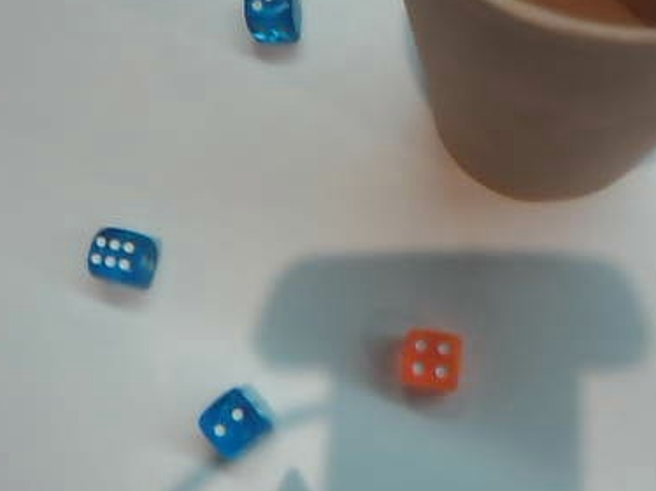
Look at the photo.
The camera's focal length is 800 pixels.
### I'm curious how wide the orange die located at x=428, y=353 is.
About 1.2 cm

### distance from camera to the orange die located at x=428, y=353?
About 16.5 cm

